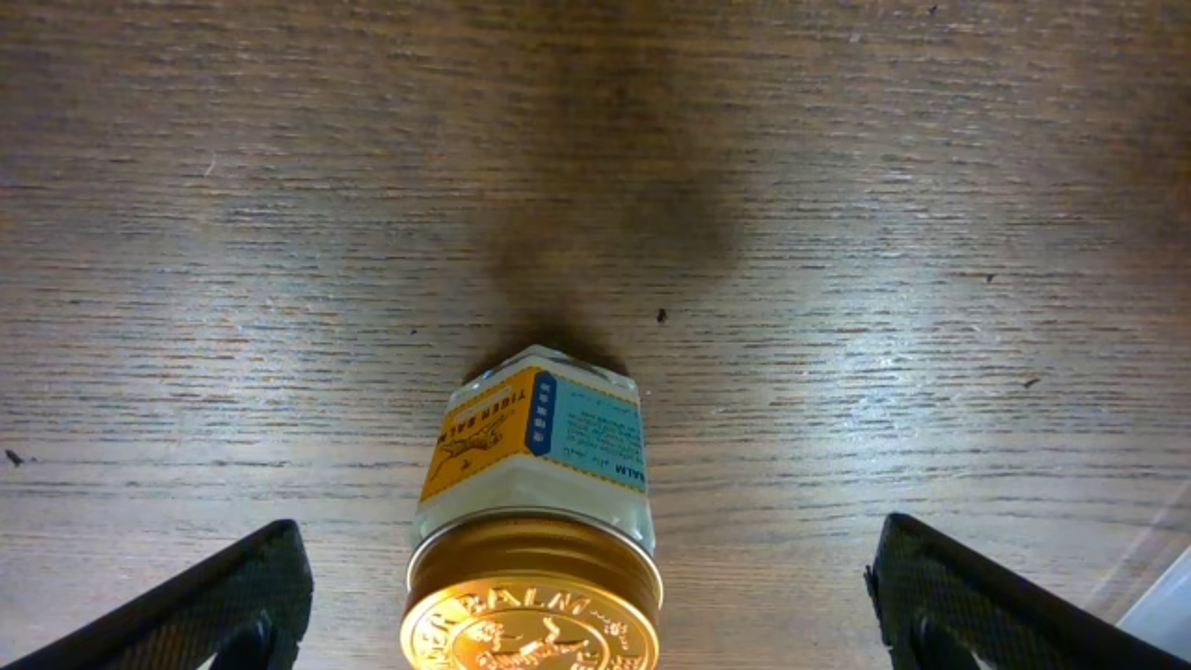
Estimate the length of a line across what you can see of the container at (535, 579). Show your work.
Actual size ≈ 3.7 cm
Opposite edges: (419, 508), (648, 508)
Size in pixels = 648 - 419 = 229 px
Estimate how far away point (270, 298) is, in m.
0.12
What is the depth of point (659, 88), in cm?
9.5
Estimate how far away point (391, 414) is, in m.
0.13
